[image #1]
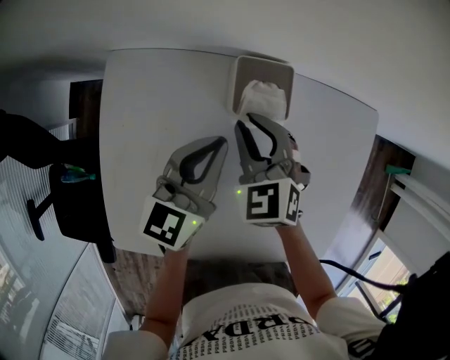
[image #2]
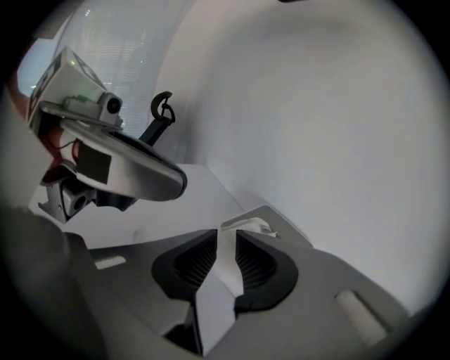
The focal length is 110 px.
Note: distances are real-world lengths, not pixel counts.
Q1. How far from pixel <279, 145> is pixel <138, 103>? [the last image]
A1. distance from pixel <138, 103> to pixel <279, 145> is roughly 128.0cm

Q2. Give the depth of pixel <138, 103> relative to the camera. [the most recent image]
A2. The scene depth at pixel <138, 103> is 72.6cm.

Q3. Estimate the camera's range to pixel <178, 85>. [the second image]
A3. Pixel <178, 85> appears at a camera distance of 83.0cm.

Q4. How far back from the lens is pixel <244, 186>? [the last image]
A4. The depth of pixel <244, 186> is 28.9cm.

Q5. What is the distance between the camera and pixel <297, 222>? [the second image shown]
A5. Relative to the camera, pixel <297, 222> sits at a depth of 16.8cm.

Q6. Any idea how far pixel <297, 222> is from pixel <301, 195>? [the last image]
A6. The distance separating pixel <297, 222> and pixel <301, 195> is roughly 5.2cm.

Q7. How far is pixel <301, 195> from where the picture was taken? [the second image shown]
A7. Pixel <301, 195> appears at a camera distance of 16.8cm.

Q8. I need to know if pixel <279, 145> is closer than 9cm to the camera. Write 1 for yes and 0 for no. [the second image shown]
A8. 0

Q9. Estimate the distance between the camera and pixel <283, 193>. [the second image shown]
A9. The estimated depth of pixel <283, 193> from the camera is 19.8cm.

